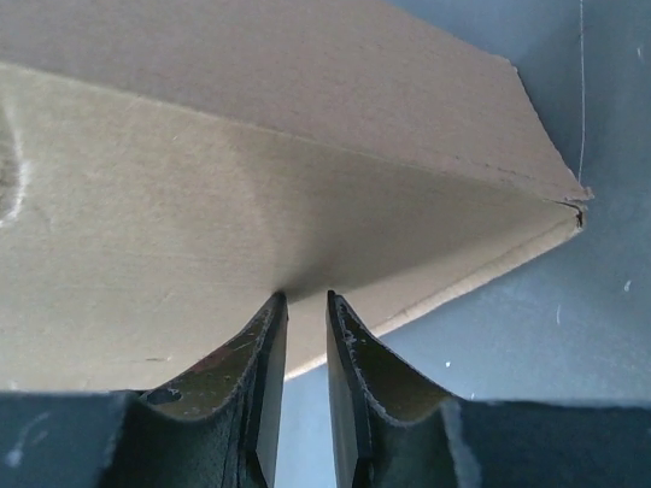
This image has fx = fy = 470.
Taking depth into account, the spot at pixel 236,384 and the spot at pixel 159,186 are 4 centimetres apart.
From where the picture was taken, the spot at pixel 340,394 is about 11 centimetres away.
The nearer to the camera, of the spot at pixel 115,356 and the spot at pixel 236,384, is the spot at pixel 236,384.
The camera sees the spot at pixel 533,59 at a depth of 16 centimetres.
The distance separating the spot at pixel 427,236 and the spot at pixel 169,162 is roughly 8 centimetres.
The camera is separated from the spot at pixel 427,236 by 14 centimetres.
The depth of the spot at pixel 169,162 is 9 centimetres.
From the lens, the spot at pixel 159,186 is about 9 centimetres away.
